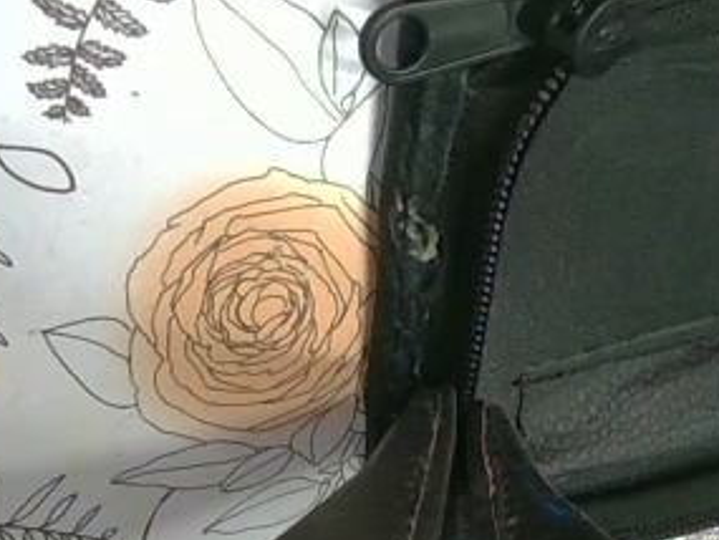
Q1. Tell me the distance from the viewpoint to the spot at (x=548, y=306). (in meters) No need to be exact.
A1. 0.15 meters

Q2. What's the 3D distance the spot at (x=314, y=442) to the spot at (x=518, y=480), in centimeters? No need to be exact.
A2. 5 centimeters

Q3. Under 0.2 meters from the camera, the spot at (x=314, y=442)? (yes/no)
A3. Yes

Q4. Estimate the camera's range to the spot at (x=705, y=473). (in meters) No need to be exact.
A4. 0.18 meters

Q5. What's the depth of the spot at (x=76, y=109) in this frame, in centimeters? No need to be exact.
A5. 11 centimeters

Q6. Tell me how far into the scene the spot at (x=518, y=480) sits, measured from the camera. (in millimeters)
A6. 105 millimeters

